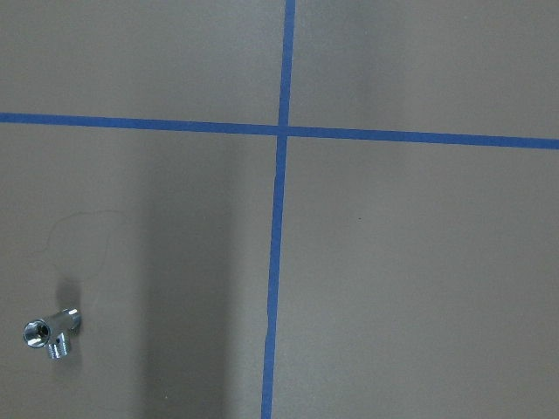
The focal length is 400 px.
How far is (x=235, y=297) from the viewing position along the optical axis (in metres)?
0.401

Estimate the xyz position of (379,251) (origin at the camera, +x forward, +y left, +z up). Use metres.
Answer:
(0.399, -0.099, -0.043)

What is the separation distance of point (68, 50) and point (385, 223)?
367 mm

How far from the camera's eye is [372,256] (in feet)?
1.308

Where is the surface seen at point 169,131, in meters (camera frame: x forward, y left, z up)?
(0.407, 0.112, 0.077)

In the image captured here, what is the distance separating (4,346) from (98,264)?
0.417ft

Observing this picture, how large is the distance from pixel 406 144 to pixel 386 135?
0.071ft

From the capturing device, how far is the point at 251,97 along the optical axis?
1.330ft

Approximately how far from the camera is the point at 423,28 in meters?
0.403

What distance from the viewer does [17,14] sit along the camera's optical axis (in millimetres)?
414

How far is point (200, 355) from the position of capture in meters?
0.400

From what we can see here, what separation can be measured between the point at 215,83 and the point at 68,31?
0.529 feet

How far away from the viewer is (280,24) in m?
0.407

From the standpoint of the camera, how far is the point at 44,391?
403 mm

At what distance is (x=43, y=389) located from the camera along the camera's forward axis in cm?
40.3

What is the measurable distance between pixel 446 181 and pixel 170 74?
0.296m

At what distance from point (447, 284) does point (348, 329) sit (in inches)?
4.21

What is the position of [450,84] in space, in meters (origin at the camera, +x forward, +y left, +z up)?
(0.401, -0.170, 0.123)
